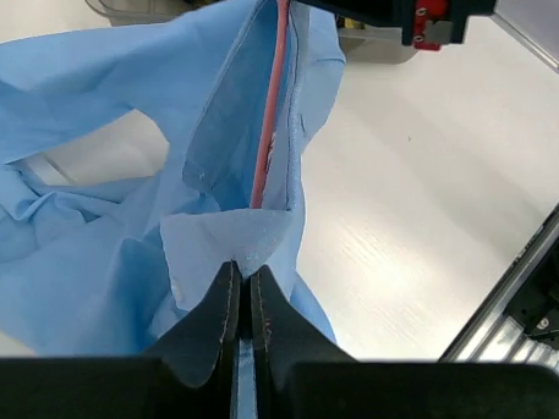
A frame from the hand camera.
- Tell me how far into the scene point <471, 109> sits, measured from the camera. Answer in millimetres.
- 629 millimetres.
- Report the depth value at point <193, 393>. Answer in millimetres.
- 42 millimetres.
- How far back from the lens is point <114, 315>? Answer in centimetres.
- 40.1 centimetres.
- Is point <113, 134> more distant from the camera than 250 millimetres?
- Yes.
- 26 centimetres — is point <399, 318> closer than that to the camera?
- No.
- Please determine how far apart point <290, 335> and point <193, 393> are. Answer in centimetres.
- 4.9 centimetres.
